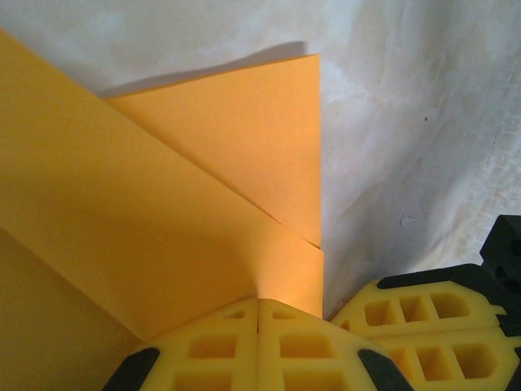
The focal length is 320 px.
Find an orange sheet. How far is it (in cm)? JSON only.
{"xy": [145, 232], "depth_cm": 6.3}
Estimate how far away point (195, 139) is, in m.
0.065
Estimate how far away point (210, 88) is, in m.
0.064
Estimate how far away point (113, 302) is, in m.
0.063
